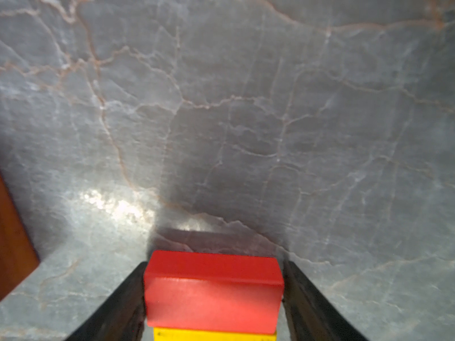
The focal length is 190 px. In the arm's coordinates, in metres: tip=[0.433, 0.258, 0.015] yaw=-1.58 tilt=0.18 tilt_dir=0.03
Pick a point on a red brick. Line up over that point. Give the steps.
Red brick: pixel (213, 292)
Where the gripper would land: (214, 276)
Error right in the image ≈ 0.000 m
Error up in the image ≈ 0.006 m, ignoring height (the point only appears below the landing spot because of the viewpoint)
Image right, in the arm's axes = (cos(yaw), sin(yaw)) = (cos(-1.58), sin(-1.58)) = (-0.009, -1.000)
Image up, in the arm's axes = (-sin(yaw), cos(yaw)) = (1.000, -0.009)
Move = error right · image right + error up · image up = 0.000 · (-0.009, -1.000) + 0.006 · (1.000, -0.009) = (0.006, 0.000) m
Goal = tip + move = (0.433, 0.258) + (0.006, 0.000) = (0.439, 0.258) m
Length of the move = √(0.006² + 0.000²) = 0.006 m
Already lined up (within 0.02 m)? 0.006 < 0.02, so yes
